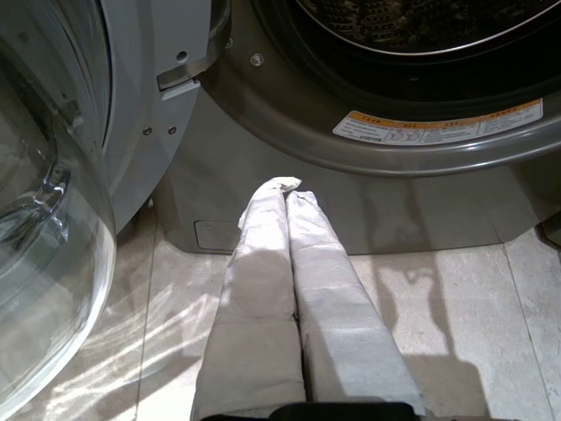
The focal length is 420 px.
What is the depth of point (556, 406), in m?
0.672
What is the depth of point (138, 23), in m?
0.246
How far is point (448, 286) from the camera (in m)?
0.761
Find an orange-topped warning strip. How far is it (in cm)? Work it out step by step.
Location: (438, 127)
Edge pixels: (332, 132), (540, 118)
Size in the image = √((540 - 332)² + (132 - 118)²) = 208 px
True size ≈ 24.6 cm
Depth = focal length × true size / size in the image = 420 × 24.6 / 208 = 49.7 cm
